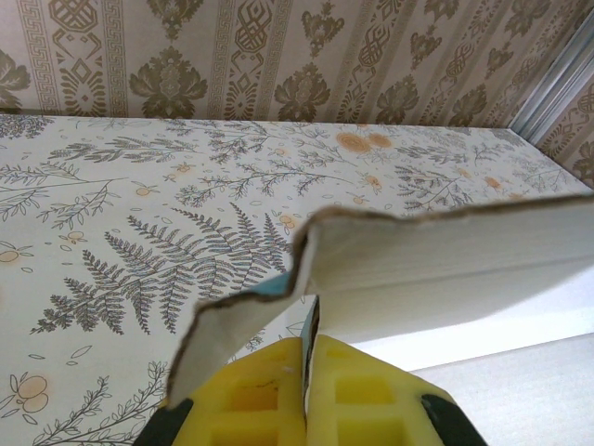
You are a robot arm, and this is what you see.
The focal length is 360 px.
Distance between point (481, 74) and point (49, 64) please
I need it in centimetres. 50cm
Distance between point (14, 276) and point (356, 166) please
I need it in centimetres. 29cm
Distance between point (112, 94) and point (213, 409) please
I need it in centimetres. 33cm
Estimate how far from the lens point (14, 276) is. I need it in centimetres. 19cm
Please report the distance between the lens and point (112, 94). I need it in centimetres. 32cm
Tell me how far into the scene point (213, 409) sits, measured from the camera. I need it in centimetres. 6cm
